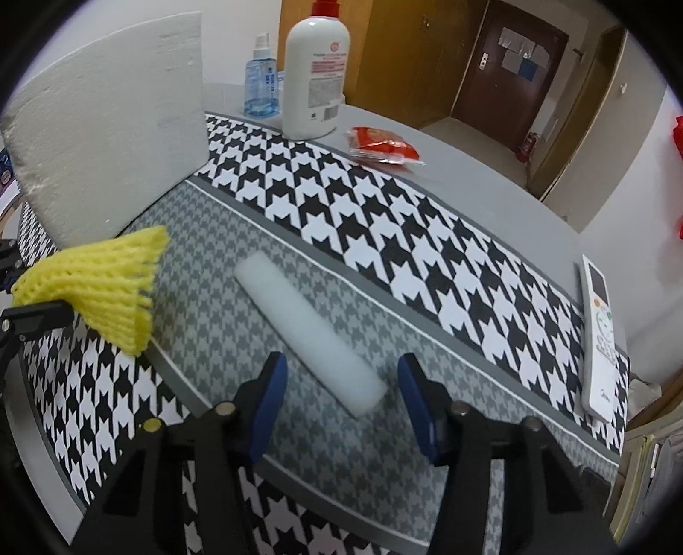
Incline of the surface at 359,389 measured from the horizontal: 11 degrees
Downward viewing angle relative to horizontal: 54 degrees
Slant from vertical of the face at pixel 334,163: 90 degrees
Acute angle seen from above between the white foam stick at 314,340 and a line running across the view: 47 degrees
